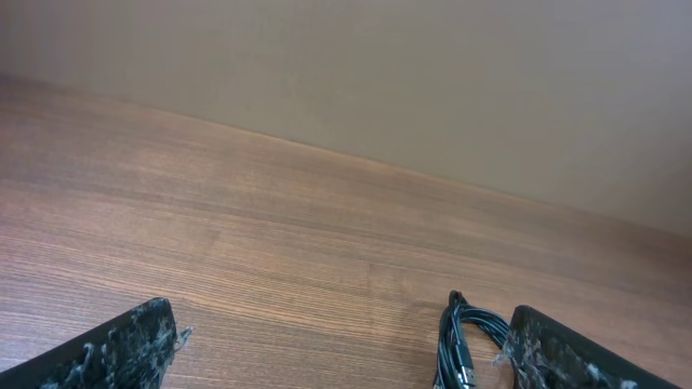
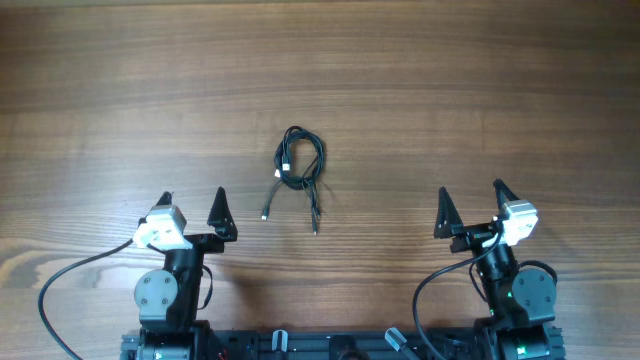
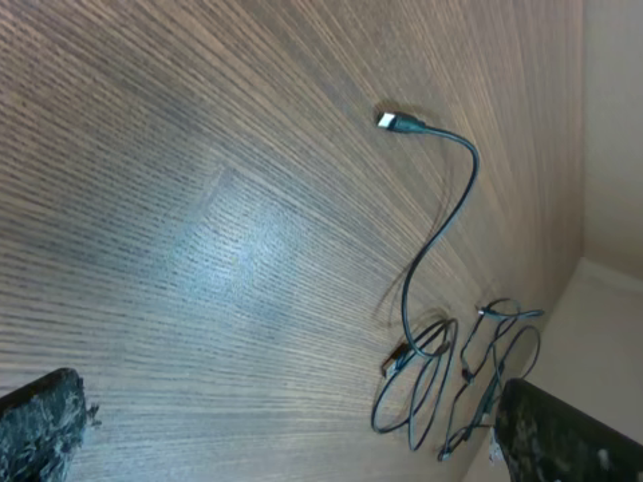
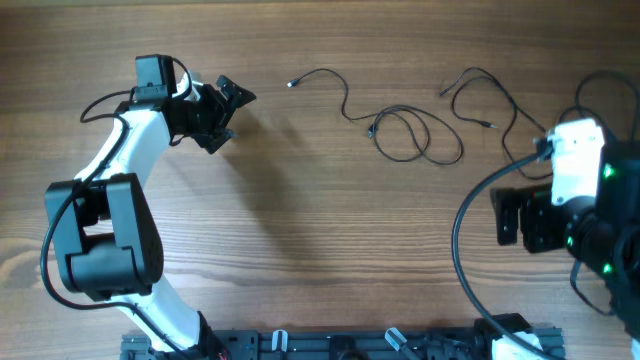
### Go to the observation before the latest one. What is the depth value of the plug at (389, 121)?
approx. 221 mm

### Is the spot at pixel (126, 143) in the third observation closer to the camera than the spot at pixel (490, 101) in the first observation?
yes

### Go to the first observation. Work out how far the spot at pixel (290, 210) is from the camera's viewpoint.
approx. 435 mm

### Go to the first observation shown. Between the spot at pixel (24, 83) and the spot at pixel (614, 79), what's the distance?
approx. 929 mm

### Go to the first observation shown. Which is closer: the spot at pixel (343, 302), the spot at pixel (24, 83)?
the spot at pixel (343, 302)

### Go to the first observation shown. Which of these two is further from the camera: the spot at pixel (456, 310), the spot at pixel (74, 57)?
the spot at pixel (74, 57)

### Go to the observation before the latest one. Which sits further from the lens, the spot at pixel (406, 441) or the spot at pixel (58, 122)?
the spot at pixel (406, 441)

